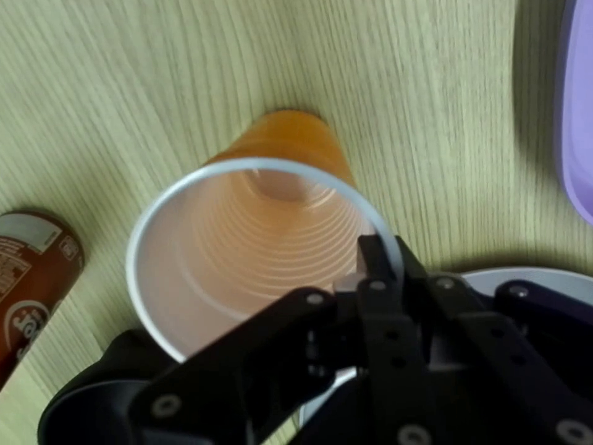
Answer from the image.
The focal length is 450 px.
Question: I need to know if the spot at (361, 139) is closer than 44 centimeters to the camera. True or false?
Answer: true

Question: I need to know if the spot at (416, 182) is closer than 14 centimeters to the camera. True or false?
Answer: false

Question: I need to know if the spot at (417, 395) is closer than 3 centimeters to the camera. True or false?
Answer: false

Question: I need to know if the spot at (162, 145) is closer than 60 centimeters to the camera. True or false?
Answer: true

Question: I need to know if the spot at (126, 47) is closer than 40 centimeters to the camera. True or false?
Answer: true

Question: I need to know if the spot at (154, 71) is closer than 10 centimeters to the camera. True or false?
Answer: false

